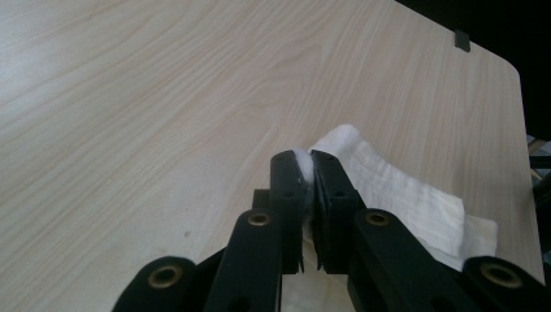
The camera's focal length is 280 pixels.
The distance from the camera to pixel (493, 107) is 0.314 metres.
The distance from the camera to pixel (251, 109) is 0.221 metres.
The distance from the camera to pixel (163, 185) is 0.171 metres.
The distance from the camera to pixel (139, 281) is 0.055 metres.
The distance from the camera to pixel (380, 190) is 0.202 metres.
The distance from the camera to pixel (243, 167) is 0.192 metres.
